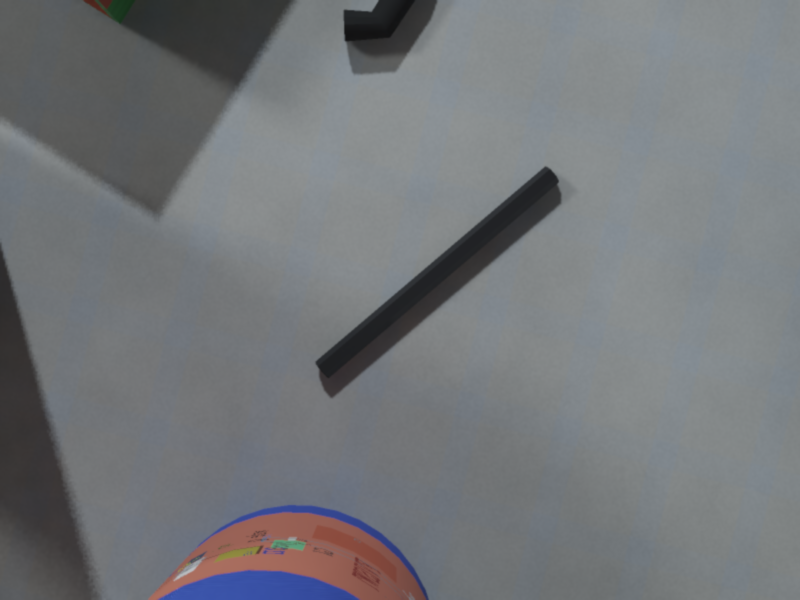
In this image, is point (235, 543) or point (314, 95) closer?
point (235, 543)

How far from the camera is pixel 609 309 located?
353mm

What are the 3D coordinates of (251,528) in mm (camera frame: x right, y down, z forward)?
(-29, 45, 316)

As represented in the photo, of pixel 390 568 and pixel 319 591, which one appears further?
pixel 390 568

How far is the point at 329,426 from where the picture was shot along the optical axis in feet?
1.157

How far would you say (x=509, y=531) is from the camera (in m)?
0.352

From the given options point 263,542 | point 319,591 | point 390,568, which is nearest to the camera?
point 319,591

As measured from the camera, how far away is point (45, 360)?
35.3 cm

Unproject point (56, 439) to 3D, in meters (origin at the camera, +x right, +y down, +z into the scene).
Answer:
(-0.076, 0.031, 0.352)

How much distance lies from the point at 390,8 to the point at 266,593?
0.152m

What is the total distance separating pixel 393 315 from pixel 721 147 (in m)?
0.082

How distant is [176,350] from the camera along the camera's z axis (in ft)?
1.158

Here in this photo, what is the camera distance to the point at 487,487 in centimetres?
35.2

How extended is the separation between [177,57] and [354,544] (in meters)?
0.117

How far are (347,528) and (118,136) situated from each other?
0.101m

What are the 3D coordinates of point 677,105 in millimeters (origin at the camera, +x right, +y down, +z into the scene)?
(61, -43, 354)

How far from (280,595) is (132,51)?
0.156 meters

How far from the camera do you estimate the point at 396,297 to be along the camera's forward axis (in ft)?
1.147

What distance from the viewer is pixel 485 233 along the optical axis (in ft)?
1.146

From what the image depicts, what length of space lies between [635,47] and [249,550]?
14.6 cm

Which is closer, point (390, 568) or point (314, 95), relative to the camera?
point (390, 568)

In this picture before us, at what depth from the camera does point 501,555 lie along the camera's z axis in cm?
35.2

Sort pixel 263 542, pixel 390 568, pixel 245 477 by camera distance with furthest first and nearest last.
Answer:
pixel 245 477 → pixel 390 568 → pixel 263 542
